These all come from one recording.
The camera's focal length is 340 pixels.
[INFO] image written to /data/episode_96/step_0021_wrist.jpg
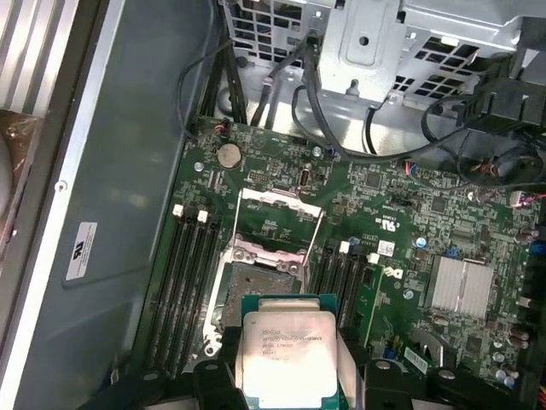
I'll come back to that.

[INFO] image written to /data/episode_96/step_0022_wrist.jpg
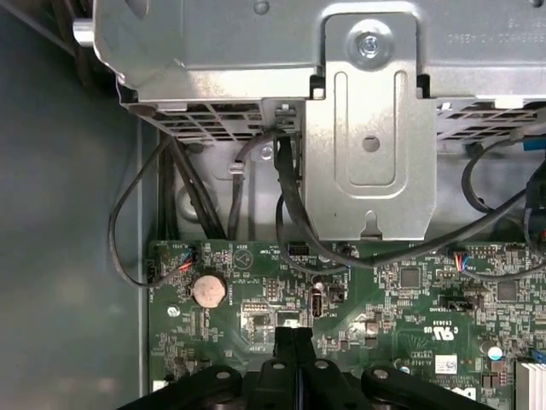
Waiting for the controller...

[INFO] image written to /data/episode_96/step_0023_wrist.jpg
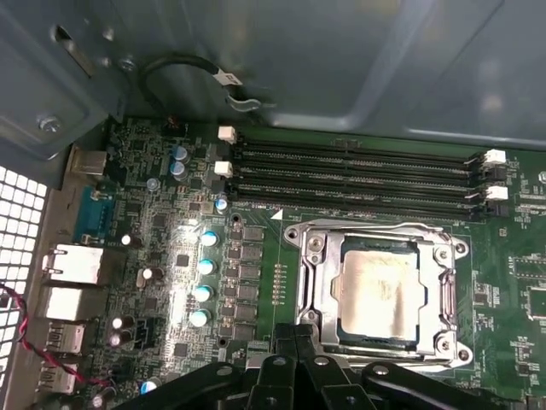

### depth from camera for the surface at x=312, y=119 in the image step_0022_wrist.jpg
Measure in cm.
12.6 cm

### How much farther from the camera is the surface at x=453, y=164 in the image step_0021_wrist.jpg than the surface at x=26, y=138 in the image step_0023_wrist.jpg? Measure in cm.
16.6 cm

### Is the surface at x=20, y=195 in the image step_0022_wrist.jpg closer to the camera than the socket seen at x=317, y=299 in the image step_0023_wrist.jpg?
yes

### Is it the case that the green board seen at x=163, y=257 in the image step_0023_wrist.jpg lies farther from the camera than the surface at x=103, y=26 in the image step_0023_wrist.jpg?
yes

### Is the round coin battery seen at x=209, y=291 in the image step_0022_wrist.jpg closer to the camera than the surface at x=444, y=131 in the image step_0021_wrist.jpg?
yes

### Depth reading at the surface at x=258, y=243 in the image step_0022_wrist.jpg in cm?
21.0 cm

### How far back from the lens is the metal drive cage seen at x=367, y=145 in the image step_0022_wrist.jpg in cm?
12.6 cm

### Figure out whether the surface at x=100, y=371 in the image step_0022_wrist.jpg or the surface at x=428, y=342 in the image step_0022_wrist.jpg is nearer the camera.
the surface at x=100, y=371 in the image step_0022_wrist.jpg

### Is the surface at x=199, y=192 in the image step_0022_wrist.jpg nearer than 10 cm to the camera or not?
no

